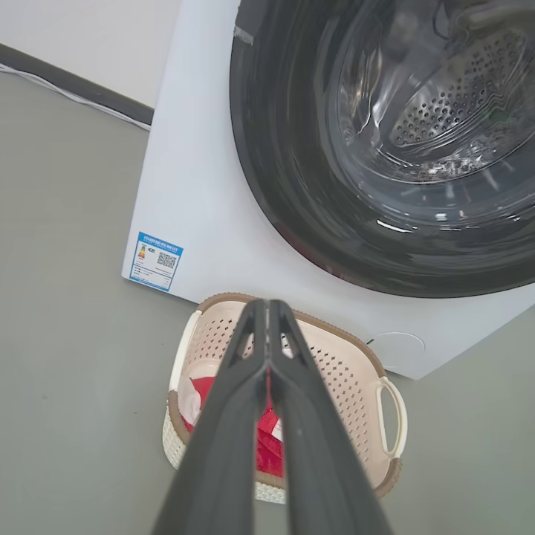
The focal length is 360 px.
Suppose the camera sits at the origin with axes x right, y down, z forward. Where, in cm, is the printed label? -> (-17.1, -0.2, 54.3)
